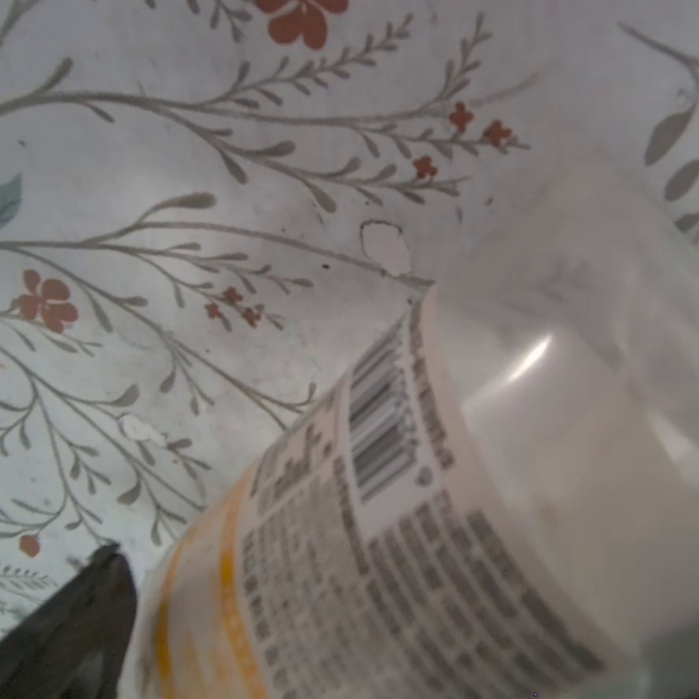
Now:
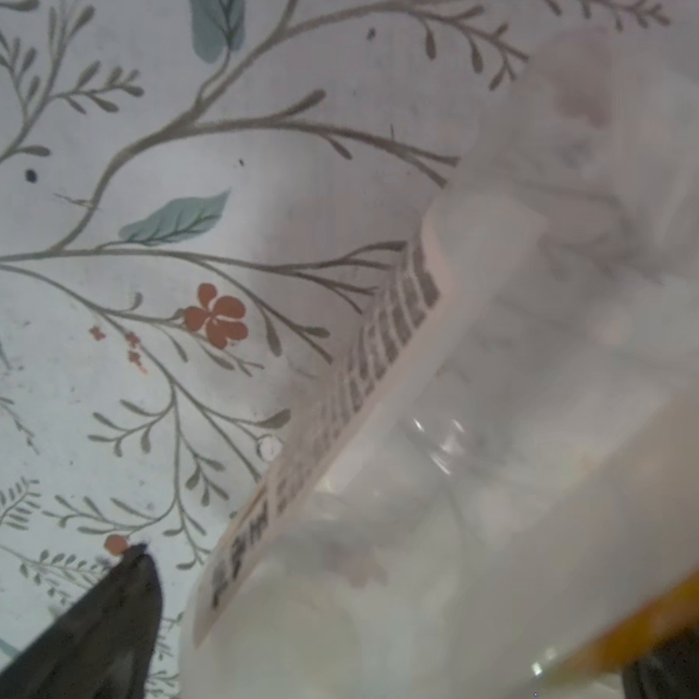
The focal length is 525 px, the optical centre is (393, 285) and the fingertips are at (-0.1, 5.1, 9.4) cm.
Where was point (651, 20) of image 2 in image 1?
out of view
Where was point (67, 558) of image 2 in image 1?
out of view
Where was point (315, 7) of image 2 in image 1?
out of view
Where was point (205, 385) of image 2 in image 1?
[57, 371]
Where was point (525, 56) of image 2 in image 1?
out of view
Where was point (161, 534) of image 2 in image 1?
[64, 529]
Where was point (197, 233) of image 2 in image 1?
[6, 220]
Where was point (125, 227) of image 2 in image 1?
out of view
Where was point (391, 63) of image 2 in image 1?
[120, 20]
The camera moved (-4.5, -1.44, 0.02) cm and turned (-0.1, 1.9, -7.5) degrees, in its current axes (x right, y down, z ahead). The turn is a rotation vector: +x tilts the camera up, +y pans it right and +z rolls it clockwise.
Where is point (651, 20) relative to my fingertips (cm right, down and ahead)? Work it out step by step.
Same point in image 1: out of view, so can't triangulate
Depth ≈ 8.1 cm
Right of the camera ≈ 4.0 cm
Down from the camera ≈ -3.8 cm
From the fingertips = (right, down, depth) - fingertips = (4.0, -3.8, 8.1) - (-0.1, 5.1, 9.4) = (4.1, -8.9, -1.3) cm
Between the fingers? no
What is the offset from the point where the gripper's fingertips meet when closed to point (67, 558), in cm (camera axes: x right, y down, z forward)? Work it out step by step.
Same point in image 1: out of view, so can't triangulate
Depth ≈ 17.4 cm
Right of the camera ≈ -10.7 cm
Down from the camera ≈ 8.5 cm
From the fingertips = (right, down, depth) - fingertips = (-10.7, 8.5, 17.4) - (-0.1, 5.1, 9.4) = (-10.6, 3.4, 8.0) cm
Between the fingers? no
